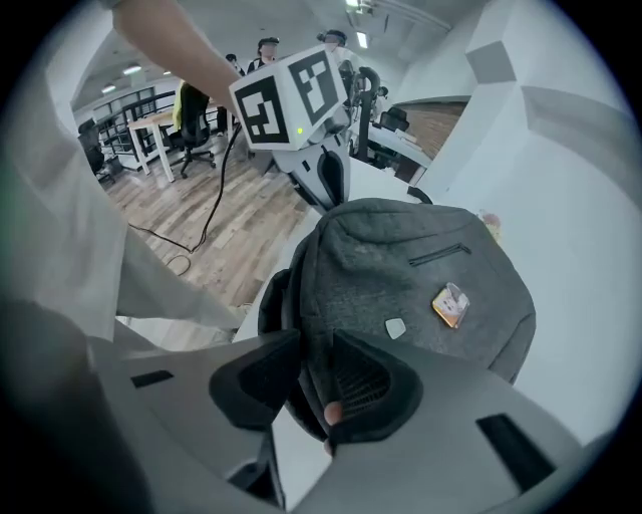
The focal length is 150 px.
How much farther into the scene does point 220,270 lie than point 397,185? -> roughly 45.5 centimeters
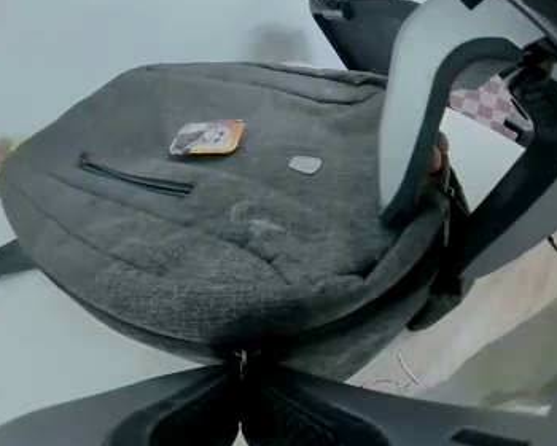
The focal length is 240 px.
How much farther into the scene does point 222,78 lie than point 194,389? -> roughly 21.1 centimeters
